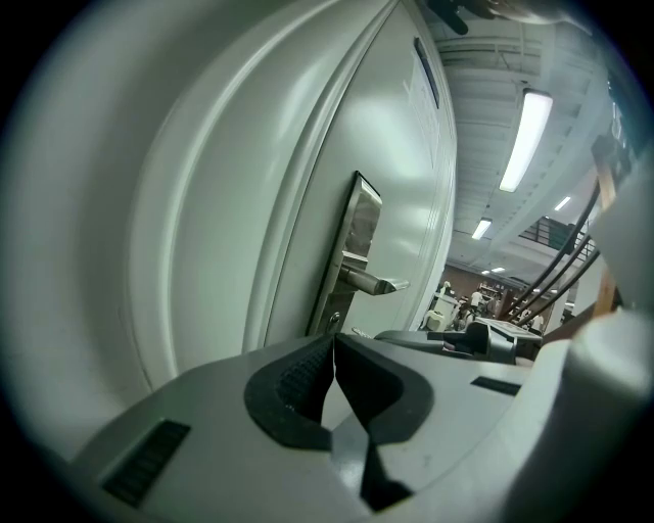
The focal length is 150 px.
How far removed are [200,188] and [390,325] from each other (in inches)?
25.17

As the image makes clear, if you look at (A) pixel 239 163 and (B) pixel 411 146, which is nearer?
(A) pixel 239 163

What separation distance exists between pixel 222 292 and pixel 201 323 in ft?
0.085

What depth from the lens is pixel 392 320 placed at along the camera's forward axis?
0.544 metres

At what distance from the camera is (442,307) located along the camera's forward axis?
2808mm

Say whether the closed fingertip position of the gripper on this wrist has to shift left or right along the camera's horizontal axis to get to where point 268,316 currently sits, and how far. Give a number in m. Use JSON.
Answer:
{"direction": "left", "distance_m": 0.068}

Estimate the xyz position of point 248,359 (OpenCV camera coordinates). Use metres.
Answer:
(-0.040, 0.049, 0.064)

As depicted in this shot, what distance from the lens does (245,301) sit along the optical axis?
11.3 cm

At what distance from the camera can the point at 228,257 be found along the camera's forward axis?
91 millimetres

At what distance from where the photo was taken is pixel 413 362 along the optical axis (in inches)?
2.40

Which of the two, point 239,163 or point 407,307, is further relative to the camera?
point 407,307

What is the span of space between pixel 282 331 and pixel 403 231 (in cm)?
33.8

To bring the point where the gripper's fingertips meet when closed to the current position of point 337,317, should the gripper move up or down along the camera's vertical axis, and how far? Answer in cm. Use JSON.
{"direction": "down", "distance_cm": 2.9}

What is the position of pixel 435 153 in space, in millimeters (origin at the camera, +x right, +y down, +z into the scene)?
(398, -399, 437)

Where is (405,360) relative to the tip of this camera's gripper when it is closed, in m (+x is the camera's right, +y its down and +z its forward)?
(0.030, -0.004, -0.046)

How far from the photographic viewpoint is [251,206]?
94 millimetres

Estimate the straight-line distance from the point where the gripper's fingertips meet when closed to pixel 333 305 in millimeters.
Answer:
90

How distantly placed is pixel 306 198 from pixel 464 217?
395.4 centimetres

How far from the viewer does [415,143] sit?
285 mm

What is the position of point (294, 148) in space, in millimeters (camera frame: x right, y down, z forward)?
(-27, -90, 106)

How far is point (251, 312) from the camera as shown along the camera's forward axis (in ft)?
0.403

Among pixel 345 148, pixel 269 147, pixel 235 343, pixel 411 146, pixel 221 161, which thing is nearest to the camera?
pixel 221 161

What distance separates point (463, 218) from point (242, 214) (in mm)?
4098

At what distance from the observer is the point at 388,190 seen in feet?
0.811

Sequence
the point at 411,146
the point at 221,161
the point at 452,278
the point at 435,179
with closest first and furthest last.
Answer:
the point at 221,161 < the point at 411,146 < the point at 435,179 < the point at 452,278

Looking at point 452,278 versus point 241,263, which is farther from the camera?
point 452,278

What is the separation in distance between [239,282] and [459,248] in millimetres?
5210
